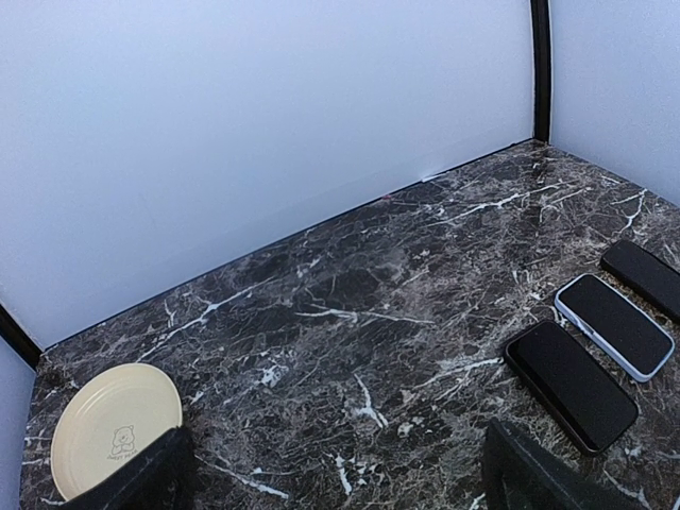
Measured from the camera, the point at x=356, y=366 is 375 millimeters away.
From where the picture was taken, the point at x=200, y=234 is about 562 millimeters away.
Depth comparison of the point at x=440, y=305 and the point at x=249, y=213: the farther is the point at x=249, y=213.
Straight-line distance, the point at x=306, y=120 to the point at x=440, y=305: 342 millimeters.
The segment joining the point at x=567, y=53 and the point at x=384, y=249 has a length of 616 millimeters.
